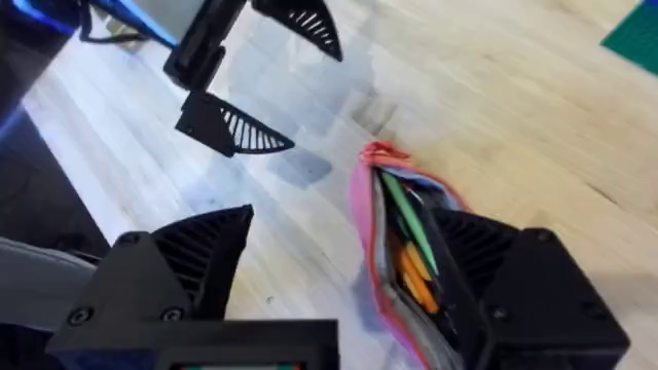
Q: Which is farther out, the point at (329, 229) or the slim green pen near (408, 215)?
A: the point at (329, 229)
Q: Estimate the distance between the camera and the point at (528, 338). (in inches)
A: 3.9 inches
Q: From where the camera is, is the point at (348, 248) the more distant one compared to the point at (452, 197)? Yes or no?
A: yes
